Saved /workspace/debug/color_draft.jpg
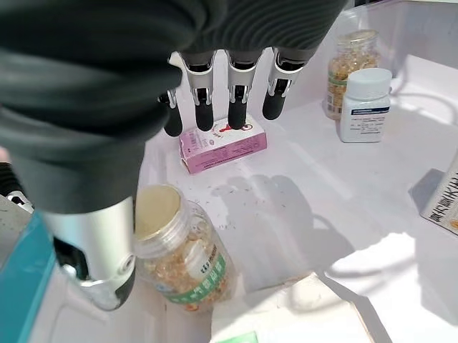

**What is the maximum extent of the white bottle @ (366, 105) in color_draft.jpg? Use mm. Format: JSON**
{"value_mm": 77}

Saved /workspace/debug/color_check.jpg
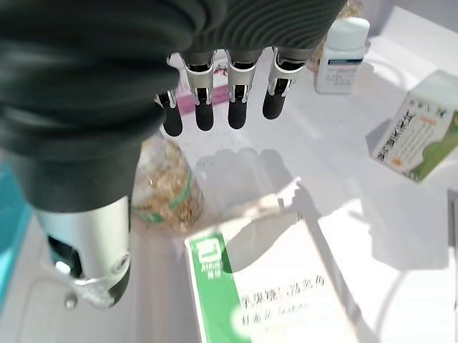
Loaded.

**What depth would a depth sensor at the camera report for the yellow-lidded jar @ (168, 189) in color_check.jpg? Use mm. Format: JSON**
{"value_mm": 156}

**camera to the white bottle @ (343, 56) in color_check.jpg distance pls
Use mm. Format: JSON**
{"value_mm": 233}

